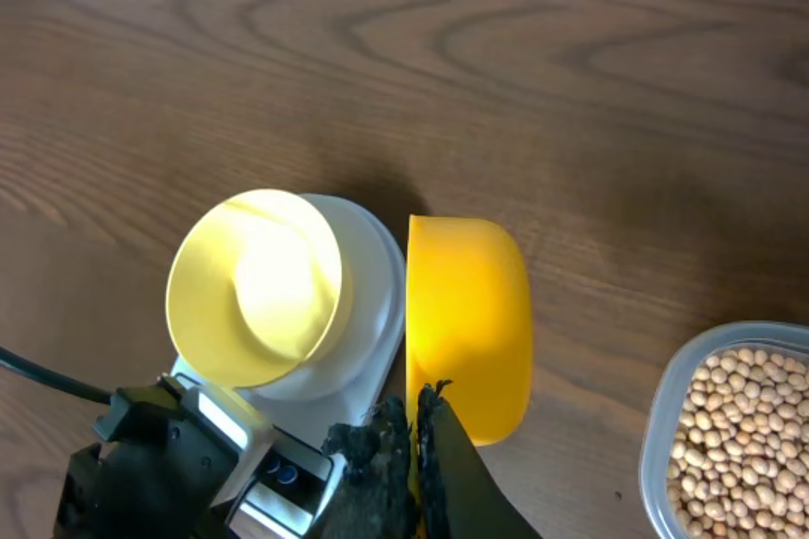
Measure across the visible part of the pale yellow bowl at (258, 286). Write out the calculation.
True size ~ 11.3 cm
Edge pixels: (213, 208), (294, 369)
Apparent size = sqrt((294 - 213)**2 + (369 - 208)**2) = 180 px
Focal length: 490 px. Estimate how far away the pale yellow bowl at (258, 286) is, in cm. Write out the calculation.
Depth = focal length * true size / apparent size = 490 * 11.3 / 180 = 30.8 cm
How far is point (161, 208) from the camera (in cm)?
43.2
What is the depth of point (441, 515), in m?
0.060
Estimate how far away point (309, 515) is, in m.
0.309
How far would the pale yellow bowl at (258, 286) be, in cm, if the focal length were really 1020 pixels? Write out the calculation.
Depth = focal length * true size / apparent size = 1020 * 11.3 / 180 = 64.0 cm
